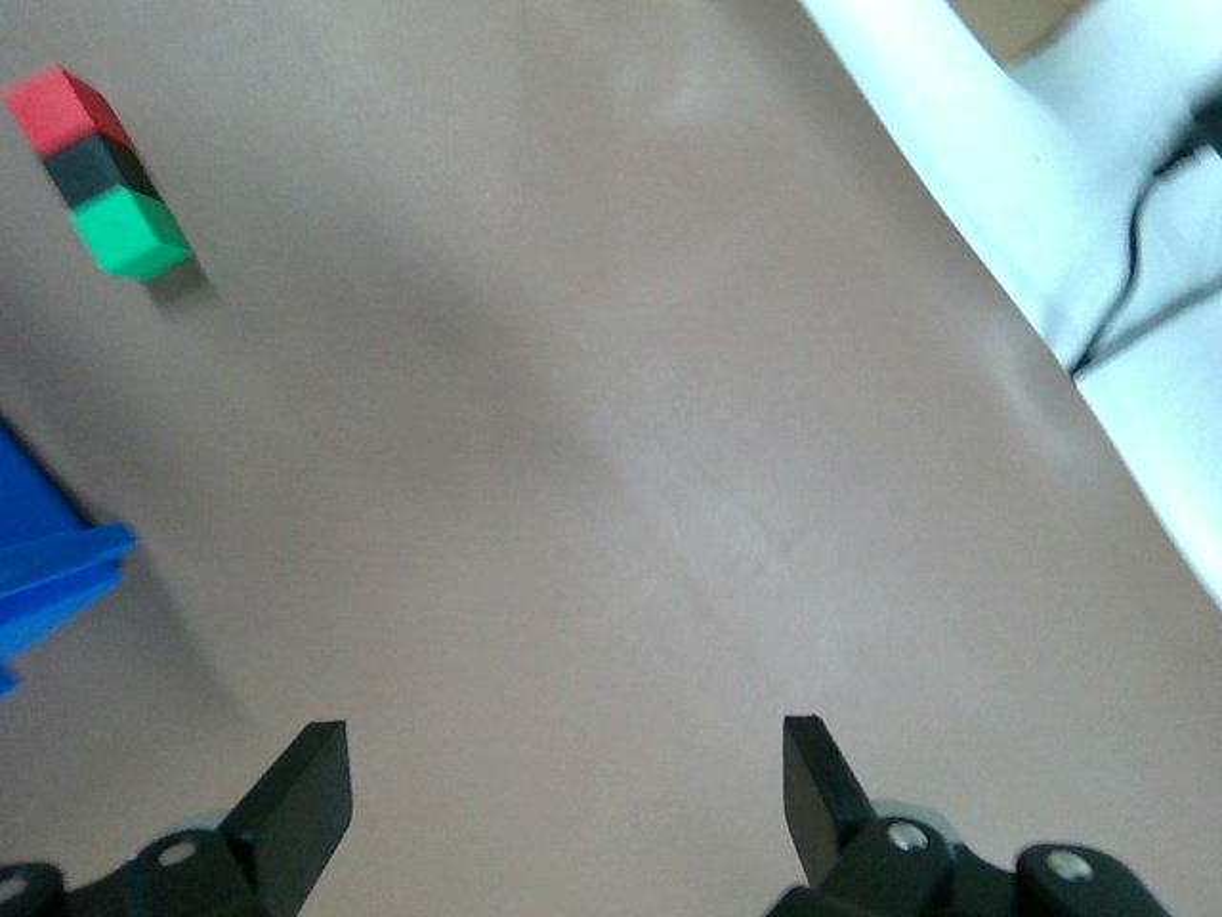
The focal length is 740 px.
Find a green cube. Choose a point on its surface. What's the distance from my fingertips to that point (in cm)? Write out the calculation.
Where the fingertips would meet: pixel (567, 730), depth ≈ 16.4 cm
Green cube: pixel (128, 230), depth ≈ 40.3 cm
Ahead = object depth - fingertip depth = 40.3 - 16.4 = 23.9 cm
Right of the fingertips ≈ -25.7 cm
Down from the fingertips ≈ -18.7 cm
Distance = sqrt(ahead^2 + right^2 + down^2) = sqrt(23.9^2 + (-25.7)^2 + (-18.7)^2) = 39.8 cm
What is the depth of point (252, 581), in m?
0.463
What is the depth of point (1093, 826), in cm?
50.5
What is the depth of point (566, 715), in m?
0.480
